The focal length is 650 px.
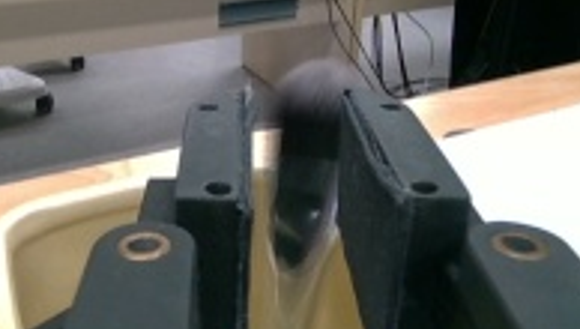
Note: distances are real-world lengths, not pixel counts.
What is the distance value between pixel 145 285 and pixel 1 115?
1964mm

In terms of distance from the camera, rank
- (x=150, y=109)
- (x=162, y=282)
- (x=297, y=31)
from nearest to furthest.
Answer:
(x=162, y=282), (x=297, y=31), (x=150, y=109)

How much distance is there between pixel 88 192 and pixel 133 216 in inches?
0.52

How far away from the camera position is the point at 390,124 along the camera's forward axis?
0.315ft

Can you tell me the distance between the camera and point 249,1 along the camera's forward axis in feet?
5.06

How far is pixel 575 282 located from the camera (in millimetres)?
68

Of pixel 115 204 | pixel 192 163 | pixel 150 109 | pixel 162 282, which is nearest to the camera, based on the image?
pixel 162 282

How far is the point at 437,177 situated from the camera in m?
0.08

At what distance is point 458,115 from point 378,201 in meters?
0.44

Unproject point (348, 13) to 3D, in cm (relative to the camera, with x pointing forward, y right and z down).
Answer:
(169.6, 15.0, -39.7)

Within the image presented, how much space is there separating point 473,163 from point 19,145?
5.034 ft

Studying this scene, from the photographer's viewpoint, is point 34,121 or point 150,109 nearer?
point 34,121

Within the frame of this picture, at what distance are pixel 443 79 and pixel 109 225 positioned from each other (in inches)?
76.76

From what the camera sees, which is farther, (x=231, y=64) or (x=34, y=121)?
(x=231, y=64)

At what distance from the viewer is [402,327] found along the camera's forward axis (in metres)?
0.08

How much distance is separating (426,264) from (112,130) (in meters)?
1.80

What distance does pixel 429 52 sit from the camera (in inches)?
77.00

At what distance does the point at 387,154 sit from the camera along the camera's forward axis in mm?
88

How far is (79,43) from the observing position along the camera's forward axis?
1379 mm

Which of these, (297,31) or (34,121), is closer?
(297,31)

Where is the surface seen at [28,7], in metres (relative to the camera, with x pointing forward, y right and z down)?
(1.280, -0.543, -0.324)

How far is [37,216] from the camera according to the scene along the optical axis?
0.466 ft

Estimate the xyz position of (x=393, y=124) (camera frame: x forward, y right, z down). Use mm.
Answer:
(96, 15, -6)
